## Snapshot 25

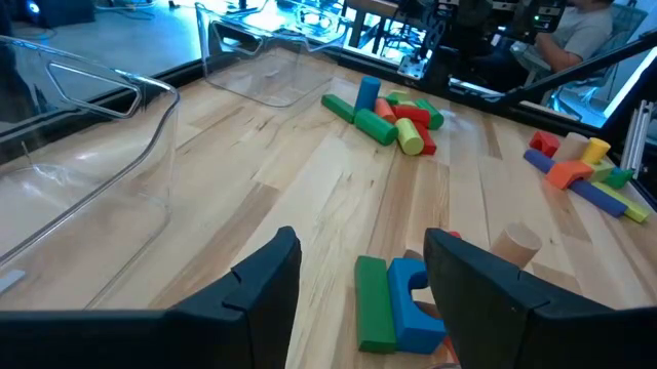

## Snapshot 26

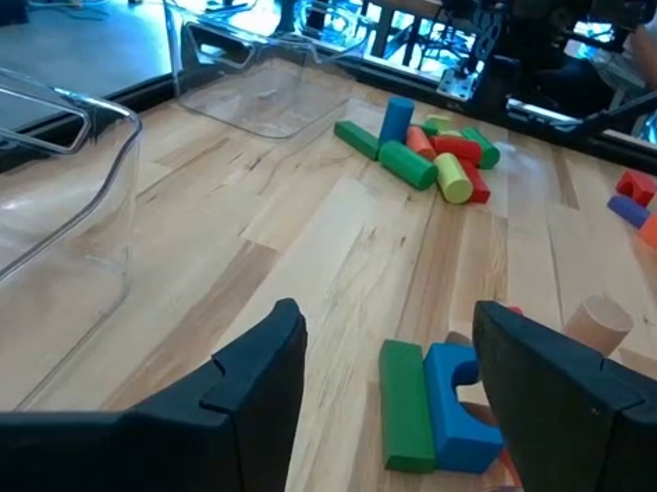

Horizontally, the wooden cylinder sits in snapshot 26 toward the right.
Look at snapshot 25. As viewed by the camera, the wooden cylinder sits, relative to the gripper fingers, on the right.
